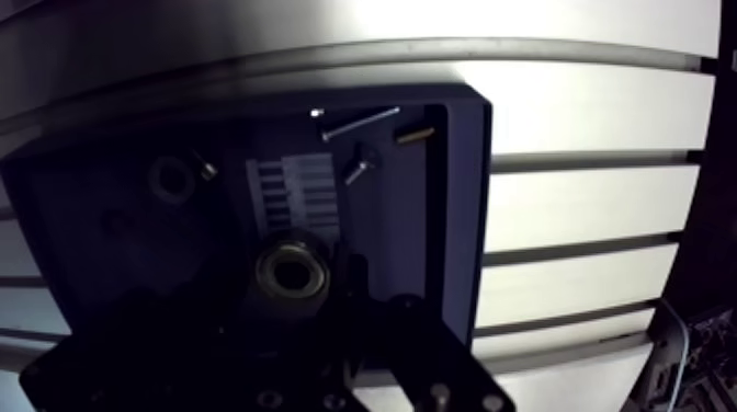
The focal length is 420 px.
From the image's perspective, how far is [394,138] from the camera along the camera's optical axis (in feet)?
0.523

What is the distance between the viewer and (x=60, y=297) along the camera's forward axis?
0.176 meters

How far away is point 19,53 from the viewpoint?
14.0 cm

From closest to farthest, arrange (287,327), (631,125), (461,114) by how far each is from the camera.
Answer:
(461,114), (631,125), (287,327)

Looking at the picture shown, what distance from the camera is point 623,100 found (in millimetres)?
159

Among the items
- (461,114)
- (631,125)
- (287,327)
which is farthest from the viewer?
(287,327)

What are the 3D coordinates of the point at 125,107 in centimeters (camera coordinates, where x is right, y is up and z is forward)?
(-10.6, 4.9, 16.1)

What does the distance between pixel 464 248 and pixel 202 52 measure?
0.425 feet

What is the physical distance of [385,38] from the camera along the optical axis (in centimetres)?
14.9

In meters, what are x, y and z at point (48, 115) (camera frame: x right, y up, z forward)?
(-0.155, 0.050, 0.160)

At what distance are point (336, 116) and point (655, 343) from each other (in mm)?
262

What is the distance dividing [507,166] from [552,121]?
1.14 inches

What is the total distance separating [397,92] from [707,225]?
5.821ft

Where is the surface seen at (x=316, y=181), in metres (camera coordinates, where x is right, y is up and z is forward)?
(-0.019, 0.015, 0.170)

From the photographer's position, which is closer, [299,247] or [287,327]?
[299,247]

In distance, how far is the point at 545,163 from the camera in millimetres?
179

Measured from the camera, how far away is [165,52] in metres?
0.148

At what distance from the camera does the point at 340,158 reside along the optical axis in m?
0.165

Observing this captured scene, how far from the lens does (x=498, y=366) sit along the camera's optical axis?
0.232 meters

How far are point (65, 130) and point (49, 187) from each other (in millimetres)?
31

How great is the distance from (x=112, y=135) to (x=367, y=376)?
7.24 inches
